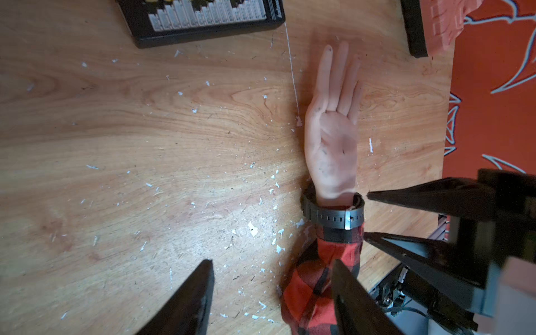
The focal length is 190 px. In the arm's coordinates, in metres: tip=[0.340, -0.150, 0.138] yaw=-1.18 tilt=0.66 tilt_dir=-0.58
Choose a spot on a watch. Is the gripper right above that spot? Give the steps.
Watch: pixel (334, 215)
Spot straight below the gripper: (208, 202)
Error right in the picture ≈ 0.136 m
Error up in the picture ≈ -0.027 m
Picture right, in the arm's axes = (cos(yaw), sin(yaw)) = (cos(-1.18), sin(-1.18)) = (0.381, -0.925)
Picture up, in the arm's axes = (-sin(yaw), cos(yaw)) = (0.925, 0.381)
Move = error right * picture right + error up * picture up = 0.136 * (0.381, -0.925) + (-0.027) * (0.925, 0.381) = (0.027, -0.136) m
New position = tip + move = (0.340, -0.150) + (0.027, -0.136) = (0.367, -0.286) m
Length of the move = sqrt(0.027^2 + (-0.136)^2) = 0.139 m
Lined up (within 0.02 m)? 0.139 >= 0.02, so no
